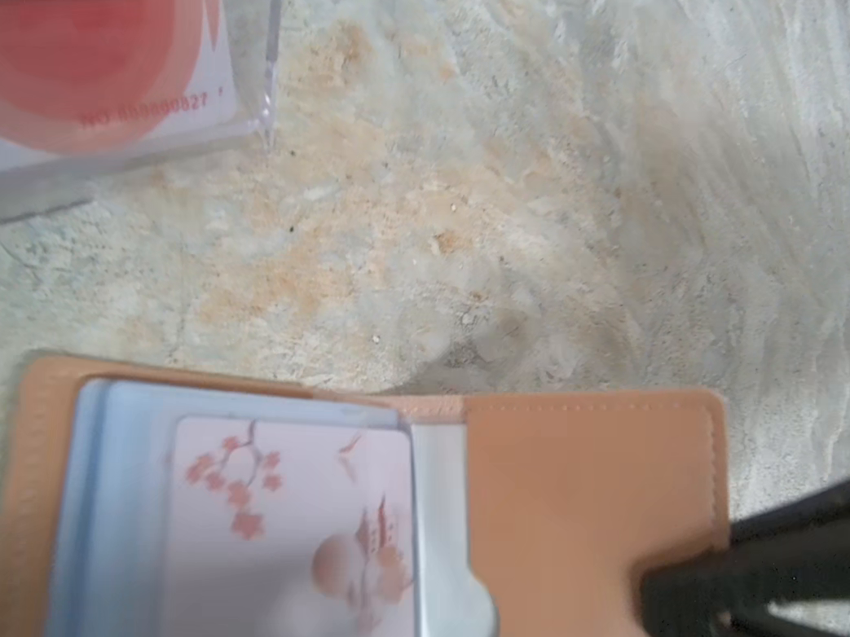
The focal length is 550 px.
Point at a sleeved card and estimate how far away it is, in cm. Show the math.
Location: (289, 531)
Edges: (159, 627), (415, 627)
Span in pixels = 415 - 159 = 256 px
Physical span ≈ 5.0 cm
Depth = focal length * physical span / span in pixels = 550 * 5.0 / 256 = 10.7 cm
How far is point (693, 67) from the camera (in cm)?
26.4
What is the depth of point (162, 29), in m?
0.109
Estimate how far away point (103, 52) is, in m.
0.104
